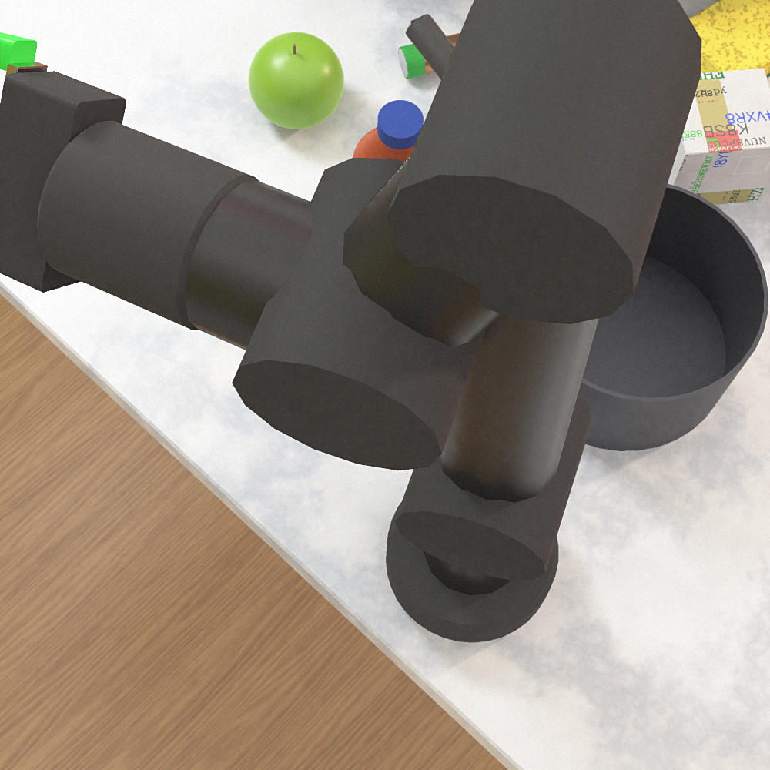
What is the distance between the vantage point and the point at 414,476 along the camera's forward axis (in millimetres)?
749

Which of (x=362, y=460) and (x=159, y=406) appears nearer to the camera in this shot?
(x=362, y=460)

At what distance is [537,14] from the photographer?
1.471 feet

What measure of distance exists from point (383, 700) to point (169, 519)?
360 mm

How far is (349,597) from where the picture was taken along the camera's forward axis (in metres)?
0.91

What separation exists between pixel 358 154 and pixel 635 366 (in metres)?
0.26

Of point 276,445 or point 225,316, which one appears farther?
point 276,445

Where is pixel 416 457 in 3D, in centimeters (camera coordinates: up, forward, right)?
(-2.9, 53.8, 1.2)

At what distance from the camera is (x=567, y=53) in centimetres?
43.9

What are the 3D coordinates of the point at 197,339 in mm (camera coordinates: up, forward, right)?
(33, 990, -137)

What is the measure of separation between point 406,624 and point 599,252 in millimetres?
516

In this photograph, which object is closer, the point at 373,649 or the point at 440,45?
the point at 440,45

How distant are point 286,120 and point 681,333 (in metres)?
0.34

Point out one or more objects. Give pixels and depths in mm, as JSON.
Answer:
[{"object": "box", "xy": [726, 138], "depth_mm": 983}]

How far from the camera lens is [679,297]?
101.0 cm

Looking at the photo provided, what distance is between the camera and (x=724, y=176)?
101.1 cm

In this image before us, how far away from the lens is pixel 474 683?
35.17 inches

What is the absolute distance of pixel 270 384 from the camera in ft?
1.71
